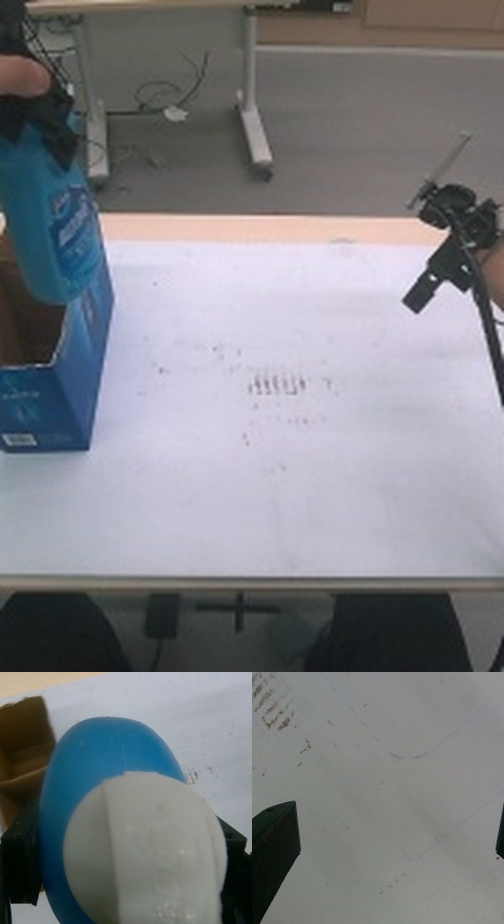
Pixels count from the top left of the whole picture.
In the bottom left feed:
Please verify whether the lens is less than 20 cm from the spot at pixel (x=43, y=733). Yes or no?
no
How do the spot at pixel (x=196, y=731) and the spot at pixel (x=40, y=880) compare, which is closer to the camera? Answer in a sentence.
The spot at pixel (x=40, y=880) is closer.
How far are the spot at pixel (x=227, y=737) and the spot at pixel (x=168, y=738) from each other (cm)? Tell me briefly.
Straight line: 12.5 cm.
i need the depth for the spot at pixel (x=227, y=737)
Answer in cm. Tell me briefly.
51.8 cm.
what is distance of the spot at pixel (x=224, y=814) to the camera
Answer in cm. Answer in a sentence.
Its depth is about 49.9 cm.
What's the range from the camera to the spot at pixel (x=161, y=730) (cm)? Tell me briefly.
Maybe 49.5 cm.
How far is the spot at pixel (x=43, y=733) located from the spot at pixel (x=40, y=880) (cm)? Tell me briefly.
About 38.0 cm apart.
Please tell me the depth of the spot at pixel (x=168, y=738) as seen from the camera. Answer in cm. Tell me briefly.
49.6 cm from the camera.
